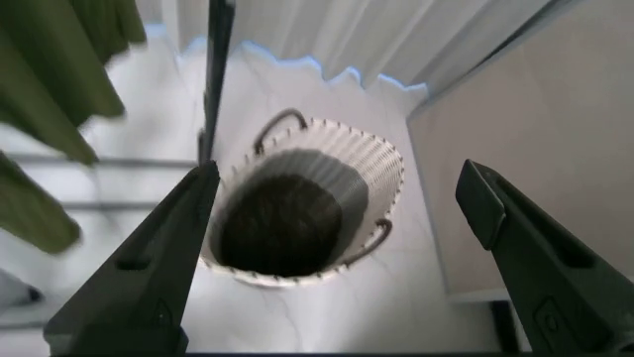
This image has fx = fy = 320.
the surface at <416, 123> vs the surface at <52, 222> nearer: the surface at <52, 222>
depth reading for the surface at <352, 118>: 141.6 cm
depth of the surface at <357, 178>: 96.1 cm
